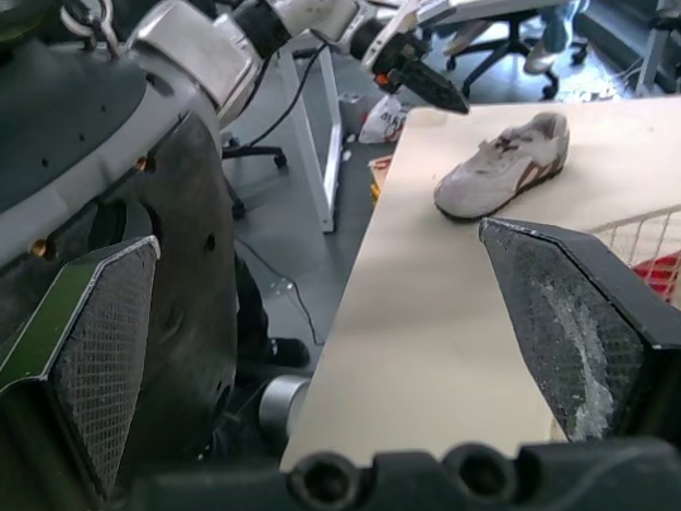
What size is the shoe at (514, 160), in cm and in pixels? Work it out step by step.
Real size ≈ 15.1 cm
Edge pixels: (439, 207), (567, 129)
Size in pixels = √((567 − 439)² + (207 − 129)²) = 150 px
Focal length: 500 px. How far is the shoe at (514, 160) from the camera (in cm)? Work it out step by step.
Depth = focal length × real size ÷ size in pixels = 500 × 15.1 ÷ 150 = 50.3 cm
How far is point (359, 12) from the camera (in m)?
0.503
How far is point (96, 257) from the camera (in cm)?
8.7
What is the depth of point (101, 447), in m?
0.072
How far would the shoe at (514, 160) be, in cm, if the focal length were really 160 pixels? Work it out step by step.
Depth = focal length × real size ÷ size in pixels = 160 × 15.1 ÷ 150 = 16.1 cm
